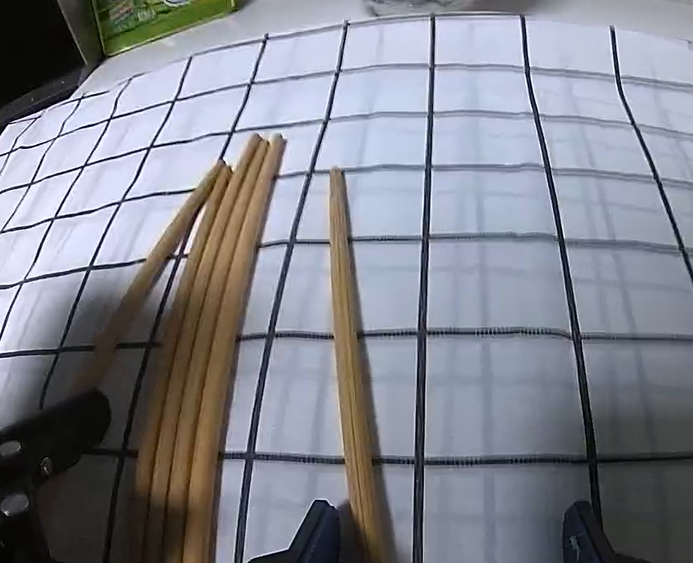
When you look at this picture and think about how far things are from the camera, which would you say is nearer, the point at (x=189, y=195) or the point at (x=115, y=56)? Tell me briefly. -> The point at (x=189, y=195) is nearer the lens.
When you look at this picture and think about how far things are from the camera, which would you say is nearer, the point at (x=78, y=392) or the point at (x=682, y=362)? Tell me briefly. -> The point at (x=682, y=362) is nearer the lens.
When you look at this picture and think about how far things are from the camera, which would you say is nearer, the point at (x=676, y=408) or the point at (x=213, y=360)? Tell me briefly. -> The point at (x=676, y=408) is nearer the lens.
